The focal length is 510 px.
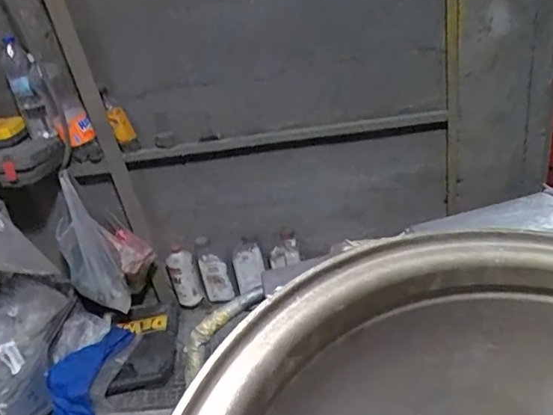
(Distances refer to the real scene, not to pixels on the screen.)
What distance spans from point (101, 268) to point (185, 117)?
1.513ft

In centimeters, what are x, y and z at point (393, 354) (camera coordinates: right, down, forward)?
(7.5, 9.4, 31.7)

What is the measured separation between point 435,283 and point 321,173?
1128mm

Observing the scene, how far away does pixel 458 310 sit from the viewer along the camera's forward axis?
322mm

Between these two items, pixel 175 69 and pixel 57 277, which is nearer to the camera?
pixel 175 69

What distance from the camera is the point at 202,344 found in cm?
53.1

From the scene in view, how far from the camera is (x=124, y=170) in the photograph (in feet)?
4.607

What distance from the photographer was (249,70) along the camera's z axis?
131.0 cm

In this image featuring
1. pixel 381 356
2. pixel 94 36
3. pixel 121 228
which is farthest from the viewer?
pixel 121 228

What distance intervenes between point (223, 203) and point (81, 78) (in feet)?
1.593

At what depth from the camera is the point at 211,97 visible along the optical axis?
1.339 m

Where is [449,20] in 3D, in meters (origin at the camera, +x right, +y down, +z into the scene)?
(0.438, -0.471, 1.270)

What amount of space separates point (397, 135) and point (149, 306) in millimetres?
917

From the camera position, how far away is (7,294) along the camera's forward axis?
1497mm

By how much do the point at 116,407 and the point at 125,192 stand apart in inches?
22.32

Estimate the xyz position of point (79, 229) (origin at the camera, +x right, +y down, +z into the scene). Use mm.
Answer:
(-522, 60, 1372)

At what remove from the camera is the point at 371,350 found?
11.95 inches

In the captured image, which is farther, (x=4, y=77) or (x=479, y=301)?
(x=4, y=77)

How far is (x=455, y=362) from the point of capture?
34.2cm

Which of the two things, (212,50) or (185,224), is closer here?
(212,50)

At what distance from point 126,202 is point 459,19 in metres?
0.994

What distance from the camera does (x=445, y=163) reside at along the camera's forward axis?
1.405 meters

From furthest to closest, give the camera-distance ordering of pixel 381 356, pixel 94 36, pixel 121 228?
pixel 121 228 > pixel 94 36 > pixel 381 356
